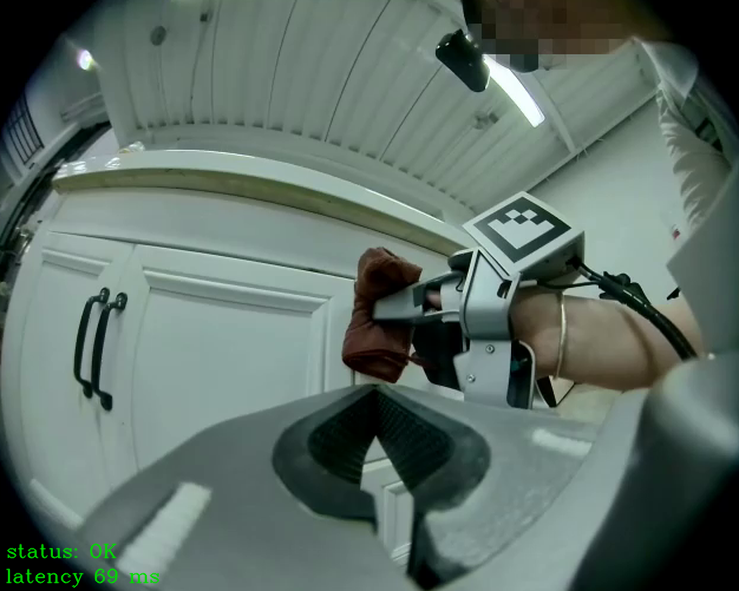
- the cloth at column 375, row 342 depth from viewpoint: 17 cm
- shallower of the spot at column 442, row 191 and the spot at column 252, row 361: the spot at column 252, row 361
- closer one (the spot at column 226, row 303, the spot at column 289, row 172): the spot at column 226, row 303
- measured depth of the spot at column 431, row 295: 15 cm
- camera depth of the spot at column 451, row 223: 232 cm
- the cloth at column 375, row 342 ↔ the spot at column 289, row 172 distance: 25 cm
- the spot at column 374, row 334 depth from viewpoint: 17 cm
